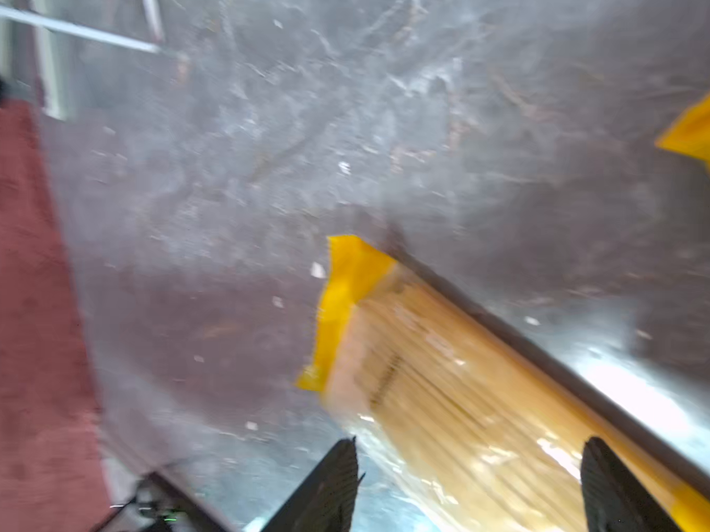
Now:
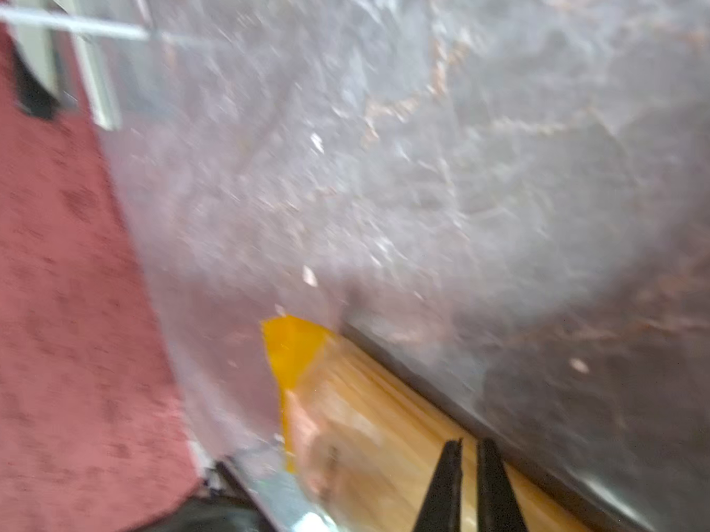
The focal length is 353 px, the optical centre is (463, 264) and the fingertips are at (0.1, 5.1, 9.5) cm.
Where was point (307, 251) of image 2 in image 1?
[319, 250]
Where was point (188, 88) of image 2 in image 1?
[201, 104]
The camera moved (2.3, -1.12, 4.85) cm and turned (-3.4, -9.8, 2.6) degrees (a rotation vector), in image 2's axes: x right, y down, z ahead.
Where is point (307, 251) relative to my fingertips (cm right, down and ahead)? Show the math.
Same point in image 1: (319, 250)
Lens distortion: small
Corrected for the turn = (319, 250) rotated by (3.4, 9.8, -2.6) degrees = (384, 235)
Disparity in x = 384 - 307 = 77 px
Pixels from centre = 384 - 463 = -79 px
Depth = (focal length * move right - pixels from centre * move ahead) / disparity = (353 * 2.3 - (-79) * 4.85) / 77 = (811.9 - (-383.15)) / 77 = 1195.05 / 77 = 15.5 cm
Right of the camera = (x - centre x) * depth / focal length = (307 - 463) * 15.5 / 353 = -6.8 cm
Down from the camera = (y - centre y) * depth / focal length = (251 - 264) * 15.5 / 353 = -0.6 cm
From the fingertips = (right, down, depth) - fingertips = (-6.8, -0.6, 15.5) - (0.1, 5.1, 9.5) = (-6.9, -5.7, 6.0) cm
If I closed now, would that point be between the fingertips? no
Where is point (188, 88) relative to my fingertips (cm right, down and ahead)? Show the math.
Same point in image 1: (201, 104)
Lens distortion: small
Corrected for the turn = (201, 104) rotated by (3.4, 9.8, -2.6) degrees = (273, 106)
Disparity in x = 273 - 188 = 85 px
Pixels from centre = 273 - 463 = -190 px
Depth = (focal length * move right - pixels from centre * move ahead) / disparity = (353 * 2.3 - (-190) * 4.85) / 85 = (811.9 - (-921.5)) / 85 = 1733.4 / 85 = 20.4 cm
Right of the camera: about -16.0 cm
Down from the camera: about -9.5 cm
From the fingertips = (right, down, depth) - fingertips = (-16.0, -9.5, 20.4) - (0.1, 5.1, 9.5) = (-16.1, -14.6, 10.9) cm
If I closed now, would that point be between the fingertips? no
